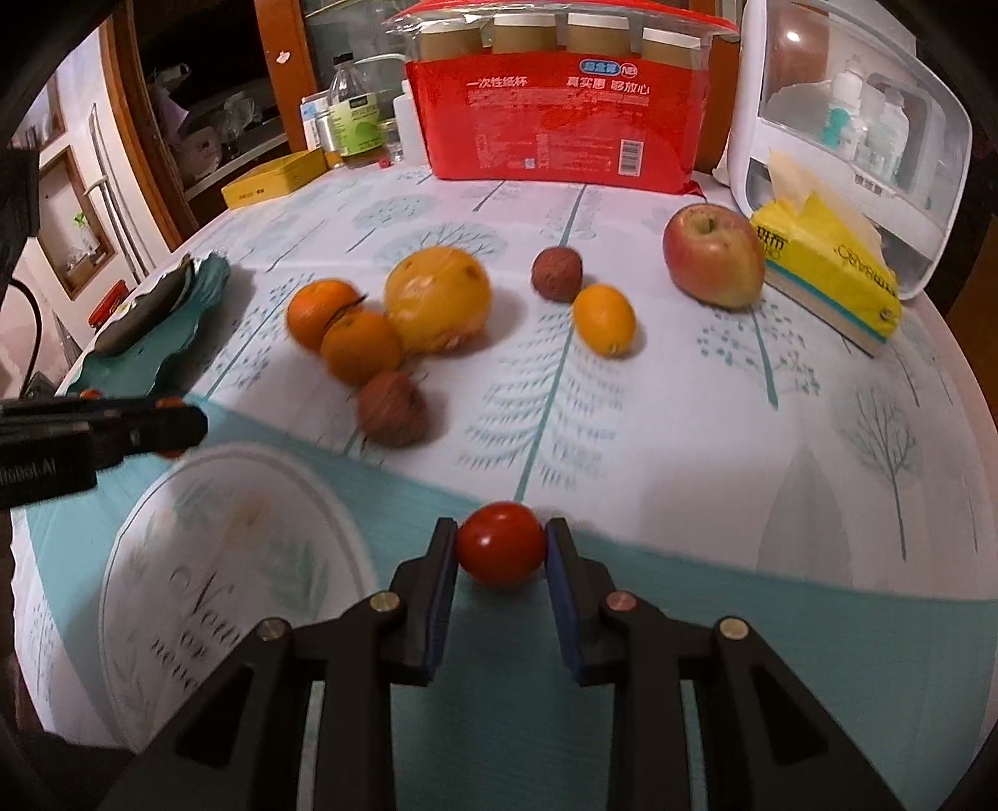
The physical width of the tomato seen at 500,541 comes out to 26 millimeters.
